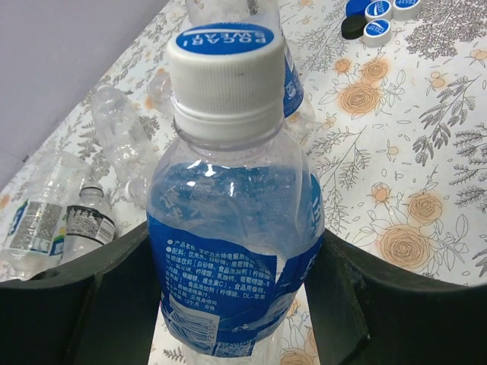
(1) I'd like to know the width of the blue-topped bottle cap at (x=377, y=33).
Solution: Probably around 3.0 centimeters.
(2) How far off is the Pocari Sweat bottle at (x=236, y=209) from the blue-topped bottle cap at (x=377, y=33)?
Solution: About 35.8 centimeters apart.
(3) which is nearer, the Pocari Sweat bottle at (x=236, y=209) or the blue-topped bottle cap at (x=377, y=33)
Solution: The Pocari Sweat bottle is closest.
